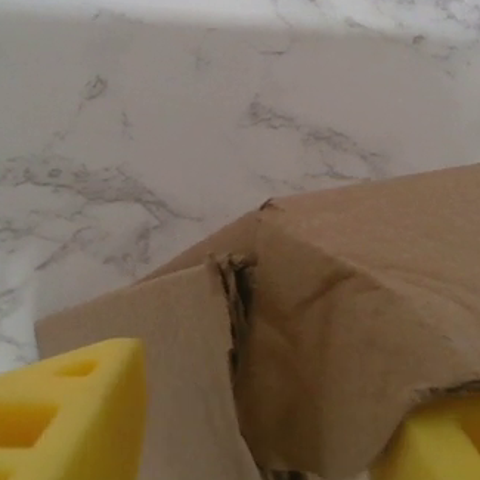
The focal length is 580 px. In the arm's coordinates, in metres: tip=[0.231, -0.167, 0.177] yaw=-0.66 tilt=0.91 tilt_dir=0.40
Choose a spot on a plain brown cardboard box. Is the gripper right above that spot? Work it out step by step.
Plain brown cardboard box: at (338, 307)
Where the gripper would land: (256, 371)
Offset right in the picture ≈ 0.003 m
Offset up in the picture ≈ 0.010 m
Picture right, in the arm's axes = (cos(yaw), sin(yaw)) = (cos(-0.66), sin(-0.66)) = (0.790, -0.613)
Picture up, in the arm's axes = (-sin(yaw), cos(yaw)) = (0.613, 0.790)
Move = offset right * picture right + offset up * picture up = 0.003 * (0.790, -0.613) + 0.010 * (0.613, 0.790) = (0.009, 0.006) m
Goal = tip + move = (0.231, -0.167) + (0.009, 0.006) = (0.240, -0.161) m
Distance to move = sqrt(0.009^2 + 0.006^2) = 0.011 m
Lined up (within 0.02 m)? 0.011 < 0.02, so yes
